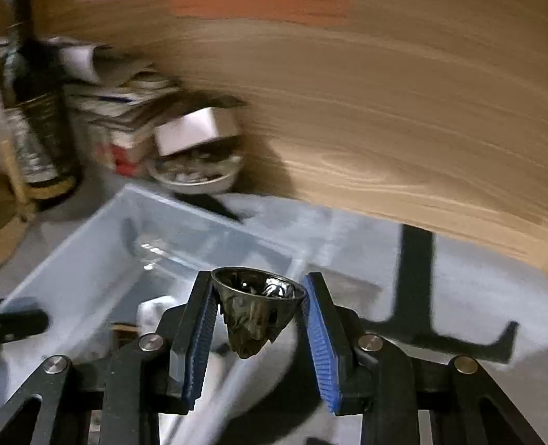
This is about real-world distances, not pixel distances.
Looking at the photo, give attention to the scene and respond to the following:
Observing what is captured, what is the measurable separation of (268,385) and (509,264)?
290 mm

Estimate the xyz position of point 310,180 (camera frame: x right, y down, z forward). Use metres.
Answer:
(0.046, -0.052, 0.399)

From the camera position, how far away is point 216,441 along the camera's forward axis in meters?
0.178

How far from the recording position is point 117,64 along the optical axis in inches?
13.34

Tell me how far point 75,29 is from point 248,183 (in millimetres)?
365

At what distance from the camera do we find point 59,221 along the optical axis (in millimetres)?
297

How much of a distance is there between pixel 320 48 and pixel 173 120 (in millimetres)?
176

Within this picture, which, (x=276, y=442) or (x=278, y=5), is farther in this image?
(x=278, y=5)

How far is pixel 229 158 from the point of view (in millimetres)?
352

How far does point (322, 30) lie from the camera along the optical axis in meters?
0.286

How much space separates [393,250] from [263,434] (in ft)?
0.732

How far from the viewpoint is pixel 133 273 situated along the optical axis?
0.278 meters

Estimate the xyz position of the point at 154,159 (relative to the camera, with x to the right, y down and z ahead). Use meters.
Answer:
(-0.138, -0.072, 0.349)

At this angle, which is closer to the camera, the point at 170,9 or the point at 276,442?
the point at 276,442

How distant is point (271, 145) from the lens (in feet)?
1.270

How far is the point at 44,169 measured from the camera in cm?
26.6

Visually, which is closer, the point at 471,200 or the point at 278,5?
the point at 278,5
